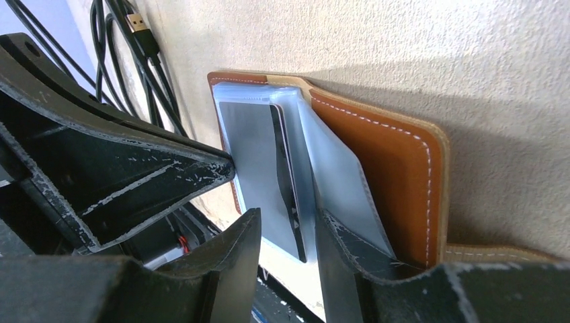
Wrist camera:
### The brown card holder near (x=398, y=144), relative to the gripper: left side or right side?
Right

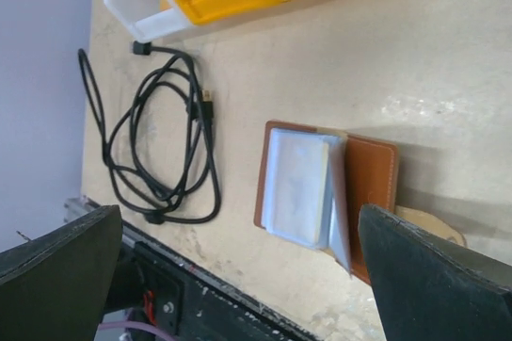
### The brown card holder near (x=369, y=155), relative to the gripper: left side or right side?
Right

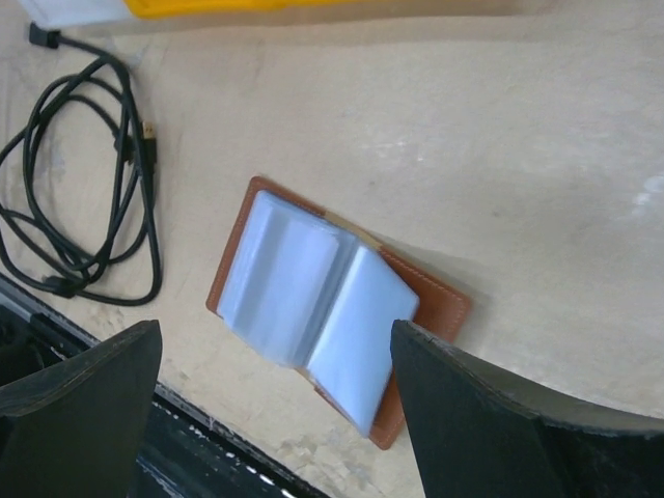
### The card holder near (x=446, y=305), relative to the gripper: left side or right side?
Right

